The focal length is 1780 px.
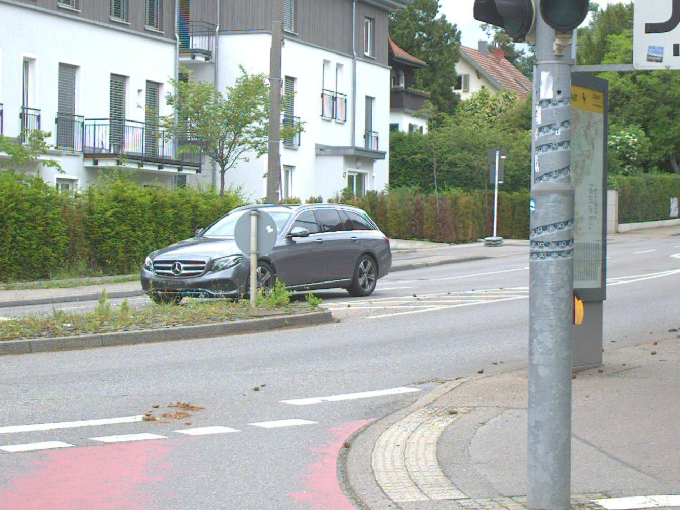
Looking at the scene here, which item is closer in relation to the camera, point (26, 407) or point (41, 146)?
point (26, 407)

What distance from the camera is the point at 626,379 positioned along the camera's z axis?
15.0 metres

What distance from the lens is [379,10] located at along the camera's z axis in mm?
67584

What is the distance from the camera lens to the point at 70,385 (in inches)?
583

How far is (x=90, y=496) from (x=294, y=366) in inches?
291

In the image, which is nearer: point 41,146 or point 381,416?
point 381,416

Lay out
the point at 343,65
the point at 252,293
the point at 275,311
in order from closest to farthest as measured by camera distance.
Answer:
the point at 275,311 → the point at 252,293 → the point at 343,65

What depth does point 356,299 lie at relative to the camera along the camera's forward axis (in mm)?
27261

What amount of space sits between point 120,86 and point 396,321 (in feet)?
92.4

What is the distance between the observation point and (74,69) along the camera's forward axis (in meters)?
47.4

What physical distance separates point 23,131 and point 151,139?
683 cm

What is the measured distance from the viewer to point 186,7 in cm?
5369

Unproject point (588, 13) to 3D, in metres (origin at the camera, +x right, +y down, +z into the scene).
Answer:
(1.22, -1.18, 8.73)

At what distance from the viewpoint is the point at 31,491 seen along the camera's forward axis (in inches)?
375

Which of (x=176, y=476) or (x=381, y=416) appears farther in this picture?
(x=381, y=416)

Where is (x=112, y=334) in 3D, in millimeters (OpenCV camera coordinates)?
(-2378, 827, 18539)

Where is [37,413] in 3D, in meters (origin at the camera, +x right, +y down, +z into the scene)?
(-2.21, 1.15, 12.96)

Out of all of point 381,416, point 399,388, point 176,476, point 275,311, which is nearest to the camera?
point 176,476

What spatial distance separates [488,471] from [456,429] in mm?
1861

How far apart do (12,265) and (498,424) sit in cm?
2190

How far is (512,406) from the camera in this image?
13407 mm

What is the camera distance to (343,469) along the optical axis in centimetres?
1066

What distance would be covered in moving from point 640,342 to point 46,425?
961 centimetres
